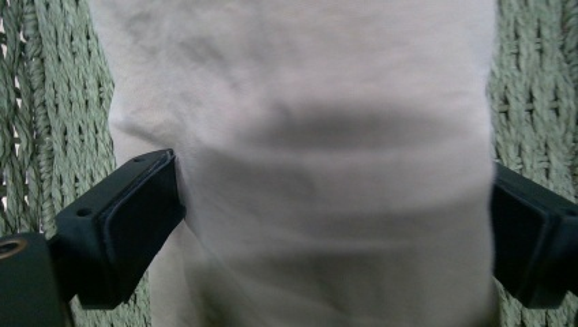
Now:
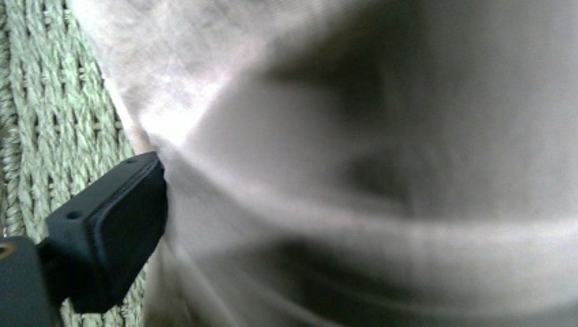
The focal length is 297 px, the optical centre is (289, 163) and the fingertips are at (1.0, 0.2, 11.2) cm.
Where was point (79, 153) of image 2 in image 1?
[99, 157]
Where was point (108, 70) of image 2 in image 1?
[117, 88]
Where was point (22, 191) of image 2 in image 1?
[54, 188]
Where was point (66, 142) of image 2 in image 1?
[88, 148]
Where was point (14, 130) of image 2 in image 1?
[48, 138]
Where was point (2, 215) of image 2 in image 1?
[38, 208]
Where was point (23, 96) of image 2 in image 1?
[55, 111]
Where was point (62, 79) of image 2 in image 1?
[85, 97]
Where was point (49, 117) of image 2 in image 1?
[76, 128]
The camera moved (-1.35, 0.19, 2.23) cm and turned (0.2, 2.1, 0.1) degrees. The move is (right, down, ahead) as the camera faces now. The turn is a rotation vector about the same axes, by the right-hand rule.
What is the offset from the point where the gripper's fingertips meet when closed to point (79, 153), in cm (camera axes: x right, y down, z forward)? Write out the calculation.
Match in image 1: (99, 157)
Lens distortion: small
Without the rotation = (99, 157) rotated by (-0.2, -2.1, -0.1) degrees = (83, 158)
Shift in y = 158 - 153 = 5 px, too small to triangulate
Depth ~ 12.0 cm
Right of the camera = (x - centre x) * depth / focal length = (79 - 289) * 12.0 / 297 = -8.5 cm
Down from the camera = (y - centre y) * depth / focal length = (153 - 163) * 12.0 / 297 = -0.4 cm
Offset = (right, down, depth) - fingertips = (-8.5, -0.4, 12.0) - (1.0, 0.2, 11.2) = (-9.5, -0.6, 0.8) cm
Between the fingers? no
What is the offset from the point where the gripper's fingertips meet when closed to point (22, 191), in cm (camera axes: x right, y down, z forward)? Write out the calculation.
Match in image 1: (54, 188)
Lens distortion: small
Without the rotation = (54, 188) rotated by (-0.2, -2.1, -0.1) degrees = (36, 190)
Shift in x = 36 - 22 = 14 px
Pixels from centre = 36 - 289 = -253 px
Depth = (focal length * move right - pixels from centre * move ahead) / shift = (297 * (-1.35) - (-253) * 2.23) / 14 = (-400.95 - (-564.19)) / 14 = 163.24 / 14 = 11.7 cm
Right of the camera = (x - centre x) * depth / focal length = (22 - 289) * 11.7 / 297 = -10.5 cm
Down from the camera = (y - centre y) * depth / focal length = (191 - 163) * 11.7 / 297 = 1.1 cm
Offset = (right, down, depth) - fingertips = (-10.5, 1.1, 11.7) - (1.0, 0.2, 11.2) = (-11.5, 0.9, 0.5) cm
Between the fingers? no
